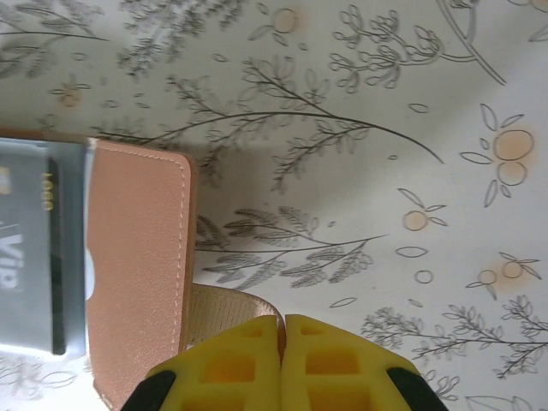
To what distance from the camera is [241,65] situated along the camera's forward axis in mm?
129

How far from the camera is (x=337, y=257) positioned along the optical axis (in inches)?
5.31

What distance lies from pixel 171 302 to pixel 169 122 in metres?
0.07

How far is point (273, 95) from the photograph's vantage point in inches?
5.07

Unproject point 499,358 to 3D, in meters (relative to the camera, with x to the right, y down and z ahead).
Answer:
(0.088, 0.061, 0.131)

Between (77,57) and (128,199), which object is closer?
(128,199)

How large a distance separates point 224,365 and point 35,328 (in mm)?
121

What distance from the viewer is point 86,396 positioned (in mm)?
166

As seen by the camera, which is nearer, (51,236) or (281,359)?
(281,359)

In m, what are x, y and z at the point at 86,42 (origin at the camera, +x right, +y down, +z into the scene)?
(-0.079, -0.068, 0.137)

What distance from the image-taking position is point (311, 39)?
12.4 cm

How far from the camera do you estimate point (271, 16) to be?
4.89 inches

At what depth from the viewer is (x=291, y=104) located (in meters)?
0.13

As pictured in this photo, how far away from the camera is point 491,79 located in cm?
11.6

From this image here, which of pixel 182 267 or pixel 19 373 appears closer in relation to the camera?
pixel 182 267

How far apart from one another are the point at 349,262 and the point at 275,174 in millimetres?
46

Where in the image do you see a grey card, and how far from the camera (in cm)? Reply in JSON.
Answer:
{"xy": [34, 248], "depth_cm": 13.6}

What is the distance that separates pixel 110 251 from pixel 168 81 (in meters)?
0.07
